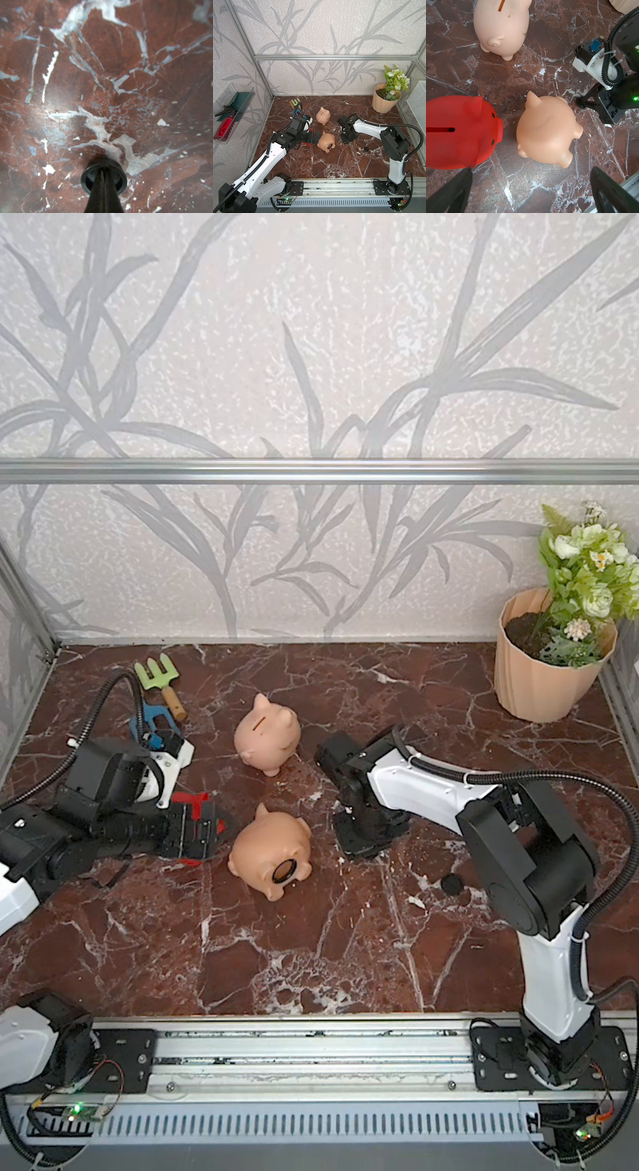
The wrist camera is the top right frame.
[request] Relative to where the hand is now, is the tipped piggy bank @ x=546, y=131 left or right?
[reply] Right
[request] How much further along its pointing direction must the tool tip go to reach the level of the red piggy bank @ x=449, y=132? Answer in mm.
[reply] Approximately 48 millimetres
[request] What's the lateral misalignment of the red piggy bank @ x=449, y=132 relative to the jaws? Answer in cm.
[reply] 9.4 centimetres left
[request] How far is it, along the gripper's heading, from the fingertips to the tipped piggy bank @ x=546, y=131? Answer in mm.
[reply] Approximately 83 millimetres
